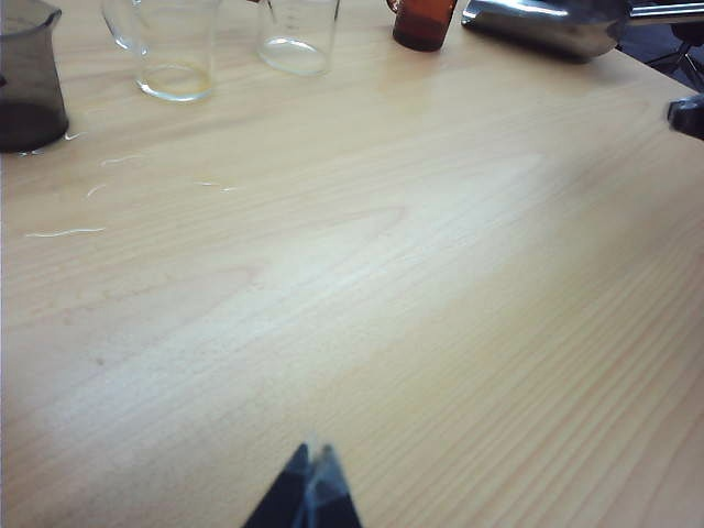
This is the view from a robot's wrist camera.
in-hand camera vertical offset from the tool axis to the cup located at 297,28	Up: 5.0 centimeters.
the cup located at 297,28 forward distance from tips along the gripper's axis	39.0 centimeters.
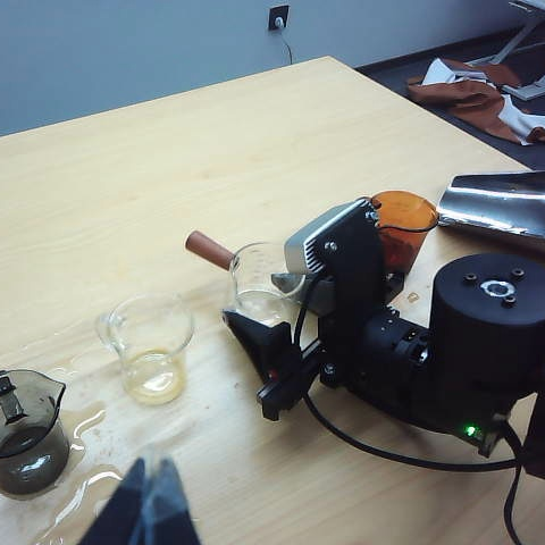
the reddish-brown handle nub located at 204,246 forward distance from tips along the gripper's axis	32.6 centimeters.
